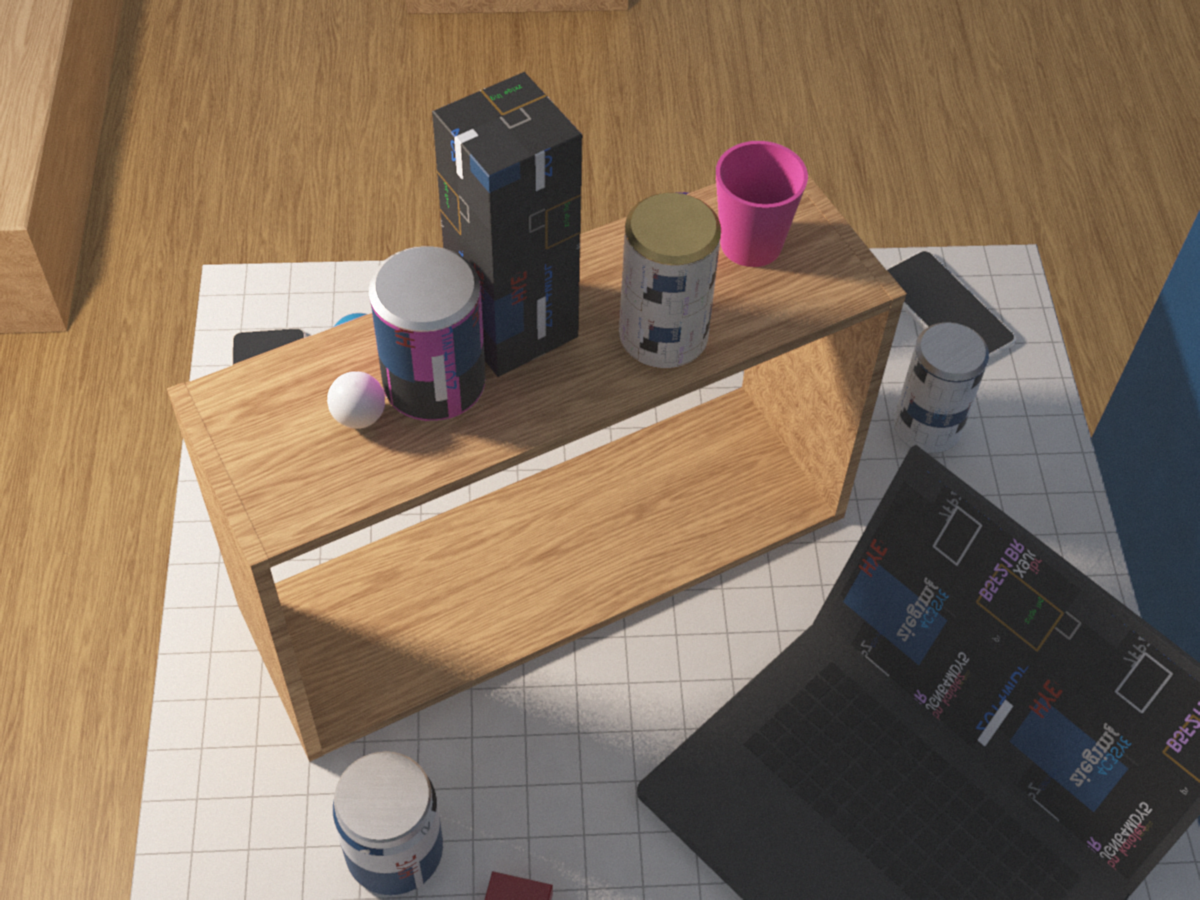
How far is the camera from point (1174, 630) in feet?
5.794

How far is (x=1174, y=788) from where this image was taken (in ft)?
3.990

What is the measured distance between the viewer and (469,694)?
53.92 inches

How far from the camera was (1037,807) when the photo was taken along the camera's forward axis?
1.305m

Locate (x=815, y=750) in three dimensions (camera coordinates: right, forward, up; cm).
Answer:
(17.9, 133.4, -24.9)

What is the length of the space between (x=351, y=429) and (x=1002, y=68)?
82.35 inches

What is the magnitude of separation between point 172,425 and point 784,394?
124.0cm

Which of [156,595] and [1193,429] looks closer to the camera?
[1193,429]

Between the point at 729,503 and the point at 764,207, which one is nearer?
the point at 764,207

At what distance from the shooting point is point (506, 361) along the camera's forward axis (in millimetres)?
1157

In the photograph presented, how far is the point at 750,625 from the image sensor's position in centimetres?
141.4

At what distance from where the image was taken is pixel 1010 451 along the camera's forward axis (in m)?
1.529

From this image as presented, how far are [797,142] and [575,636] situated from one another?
1589mm

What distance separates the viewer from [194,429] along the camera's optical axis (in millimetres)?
1133

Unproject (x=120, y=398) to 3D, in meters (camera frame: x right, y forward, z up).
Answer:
(-0.726, 2.432, 0.078)

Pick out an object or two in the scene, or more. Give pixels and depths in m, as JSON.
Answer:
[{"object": "laptop", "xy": [946, 727], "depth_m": 1.342}, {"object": "phone", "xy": [947, 300], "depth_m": 1.624}]

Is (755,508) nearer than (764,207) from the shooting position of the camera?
No

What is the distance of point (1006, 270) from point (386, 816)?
87.4 cm
